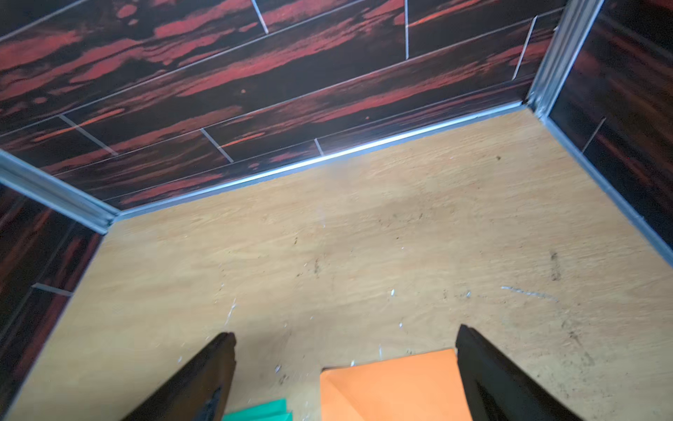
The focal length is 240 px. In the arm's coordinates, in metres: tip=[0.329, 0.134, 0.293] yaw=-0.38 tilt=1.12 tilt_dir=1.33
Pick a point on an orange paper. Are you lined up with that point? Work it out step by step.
Orange paper: pixel (393, 386)
Where the gripper would land if lowered vertically: (396, 382)
Error right in the picture ~ -0.006 m
Error up in the picture ~ -0.004 m
Picture right, in the arm's axes = (cos(yaw), sin(yaw)) = (cos(-0.38), sin(-0.38)) = (0.929, -0.371)
Picture up, in the arm's axes = (-sin(yaw), cos(yaw)) = (0.371, 0.929)
Move = error right * picture right + error up * picture up = -0.006 * (0.929, -0.371) + (-0.004) * (0.371, 0.929) = (-0.007, -0.001) m
New position = tip + move = (0.329, 0.134) + (-0.007, -0.001) = (0.322, 0.133) m
Distance to move = sqrt((-0.007)**2 + (-0.001)**2) = 0.007 m
Lined up (within 0.02 m)? 0.007 < 0.02, so yes
